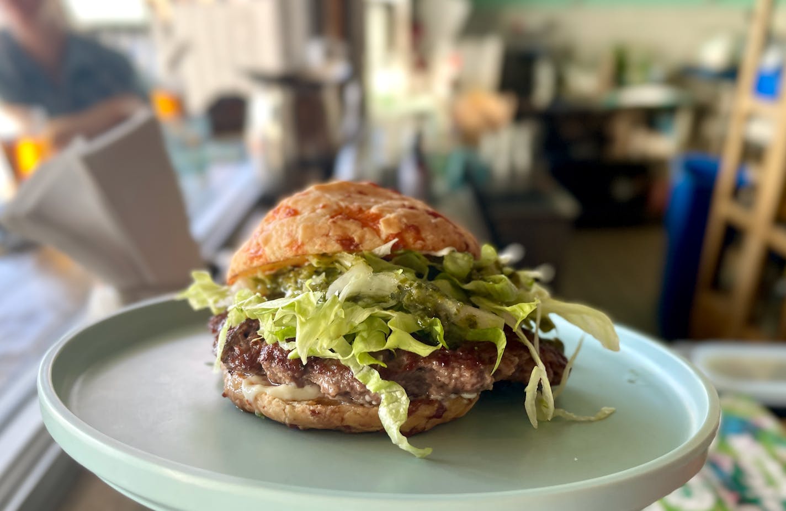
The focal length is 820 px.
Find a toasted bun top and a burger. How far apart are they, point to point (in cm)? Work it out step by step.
Toasted bun top: at (344, 226), depth ≈ 33.0 cm
Burger: at (382, 317), depth ≈ 32.9 cm
Gap in the image plane ≈ 4.0 cm
Depth gap = 33.0 − 32.9 = 0.1 cm
Total distance = √(gap in the image plane² + depth gap²) = √(4.0² + 0.1²) = 4.0 cm
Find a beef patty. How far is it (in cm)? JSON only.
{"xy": [398, 367], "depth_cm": 32.2}
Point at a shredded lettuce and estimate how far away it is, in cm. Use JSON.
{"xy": [402, 318], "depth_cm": 32.3}
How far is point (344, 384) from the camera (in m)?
0.319
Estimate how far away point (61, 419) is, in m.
0.283
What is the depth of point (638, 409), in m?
0.333
